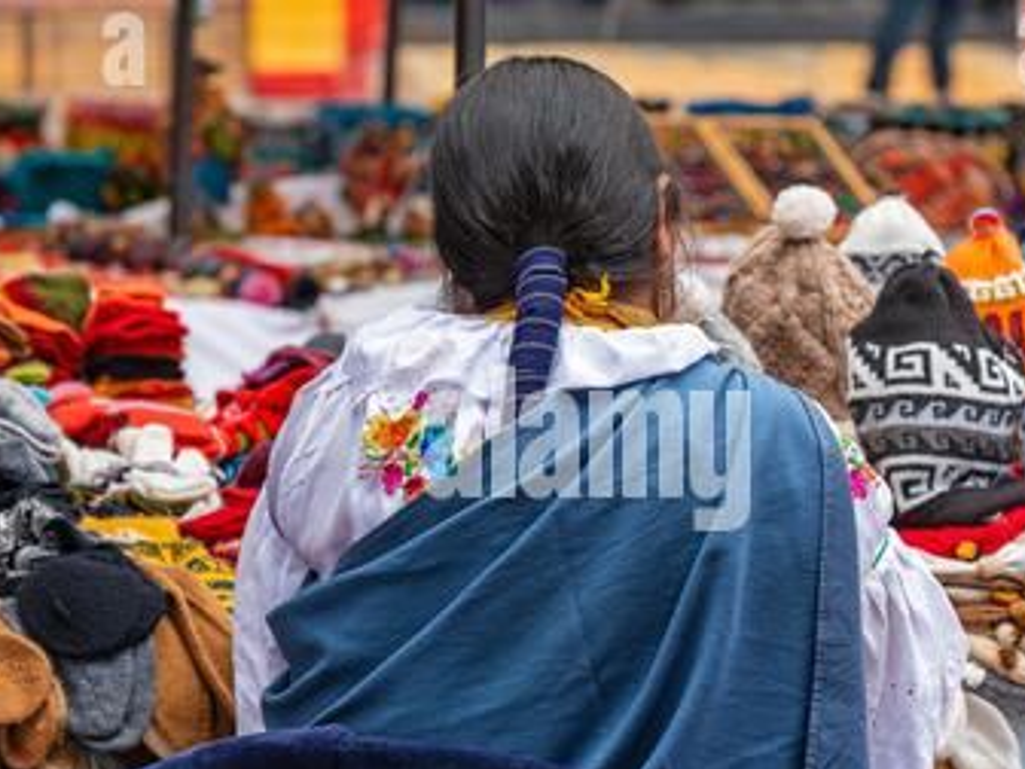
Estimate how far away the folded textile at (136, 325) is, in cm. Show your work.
Endpoints: (86, 327), (187, 332)
Real size ≈ 15.0 cm
Apparent size = sqrt((187 - 86)^2 + (332 - 327)^2) = 101 px
Focal length ≈ 2650 px
Distance = focal length * real size / apparent size = 2650 * 15.0 / 101 = 393.6 cm
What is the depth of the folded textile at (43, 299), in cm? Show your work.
Endpoints: (0, 286), (85, 324)
Real size ≈ 14.0 cm
Apparent size = sqrt((85 - 0)^2 + (324 - 286)^2) = 93 px
Distance = focal length * real size / apparent size = 2650 * 14.0 / 93 = 398.9 cm
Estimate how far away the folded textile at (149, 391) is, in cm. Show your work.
Endpoints: (92, 385), (194, 398)
Real size ≈ 15.2 cm
Apparent size = sqrt((194 - 92)^2 + (398 - 385)^2) = 103 px
Distance = focal length * real size / apparent size = 2650 * 15.2 / 103 = 391.1 cm
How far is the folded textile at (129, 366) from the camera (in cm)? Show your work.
Endpoints: (84, 368), (183, 368)
Real size ≈ 14.7 cm
Apparent size = 183 - 84 = 99 px
Distance = focal length * real size / apparent size = 2650 * 14.7 / 99 = 393.5 cm
